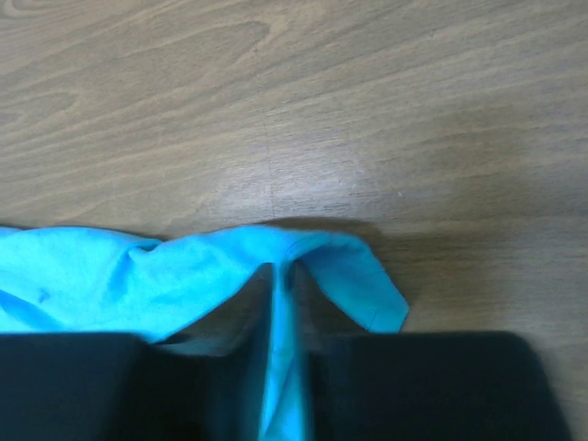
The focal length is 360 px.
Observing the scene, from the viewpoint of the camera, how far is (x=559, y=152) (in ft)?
0.434

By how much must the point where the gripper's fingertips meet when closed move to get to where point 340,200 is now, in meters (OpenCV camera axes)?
(0.026, -0.030, 0.022)

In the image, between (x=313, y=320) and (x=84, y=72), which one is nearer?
(x=313, y=320)

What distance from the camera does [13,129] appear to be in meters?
0.278

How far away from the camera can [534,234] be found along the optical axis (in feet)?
0.458

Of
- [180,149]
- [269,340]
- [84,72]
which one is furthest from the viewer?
[84,72]

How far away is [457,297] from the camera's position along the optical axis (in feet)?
0.508

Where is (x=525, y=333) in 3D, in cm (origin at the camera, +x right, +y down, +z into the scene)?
(9.3, 4.5, 14.6)

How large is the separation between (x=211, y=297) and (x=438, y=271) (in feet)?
0.387

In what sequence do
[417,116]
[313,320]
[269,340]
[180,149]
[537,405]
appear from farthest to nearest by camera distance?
[180,149], [417,116], [269,340], [313,320], [537,405]

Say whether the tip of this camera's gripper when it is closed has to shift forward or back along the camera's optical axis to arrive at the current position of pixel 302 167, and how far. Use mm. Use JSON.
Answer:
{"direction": "forward", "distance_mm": 28}

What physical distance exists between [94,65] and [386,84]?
18.9cm

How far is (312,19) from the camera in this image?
165mm

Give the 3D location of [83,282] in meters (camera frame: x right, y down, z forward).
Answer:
(-0.146, 0.041, 0.248)

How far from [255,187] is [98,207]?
12.7 cm

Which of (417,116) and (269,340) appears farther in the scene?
(417,116)

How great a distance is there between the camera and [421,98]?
5.91 inches

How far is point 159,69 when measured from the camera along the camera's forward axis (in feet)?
0.680

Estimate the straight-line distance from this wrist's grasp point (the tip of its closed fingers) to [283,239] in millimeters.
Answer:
16

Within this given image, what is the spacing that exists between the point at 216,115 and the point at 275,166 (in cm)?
4.5

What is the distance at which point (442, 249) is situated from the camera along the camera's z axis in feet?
0.508

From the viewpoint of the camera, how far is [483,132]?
14.2 centimetres

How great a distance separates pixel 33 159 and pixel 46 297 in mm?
105

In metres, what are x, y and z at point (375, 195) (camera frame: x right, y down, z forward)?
(0.036, -0.013, 0.164)

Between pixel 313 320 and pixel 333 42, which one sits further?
pixel 333 42

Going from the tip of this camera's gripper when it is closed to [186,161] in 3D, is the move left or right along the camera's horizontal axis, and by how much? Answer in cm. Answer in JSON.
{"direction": "left", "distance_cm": 5.7}

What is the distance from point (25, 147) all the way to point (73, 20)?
105 millimetres
